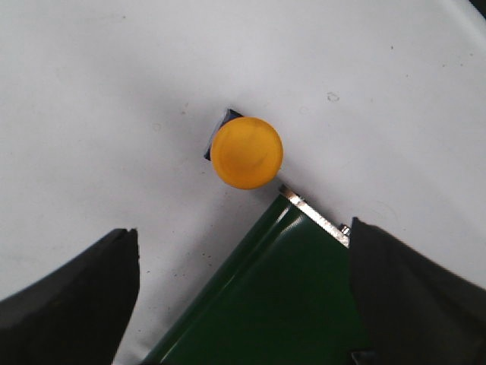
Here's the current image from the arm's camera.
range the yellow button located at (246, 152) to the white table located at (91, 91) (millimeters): 123
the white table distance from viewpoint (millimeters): 247
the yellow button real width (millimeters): 40
